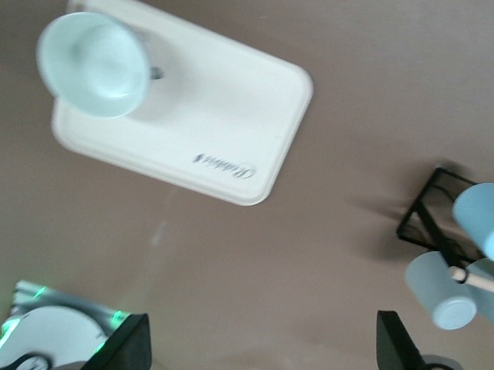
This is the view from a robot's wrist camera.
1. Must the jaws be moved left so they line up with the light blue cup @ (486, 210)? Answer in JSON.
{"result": false}
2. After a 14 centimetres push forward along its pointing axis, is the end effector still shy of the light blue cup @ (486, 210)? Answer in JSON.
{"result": true}
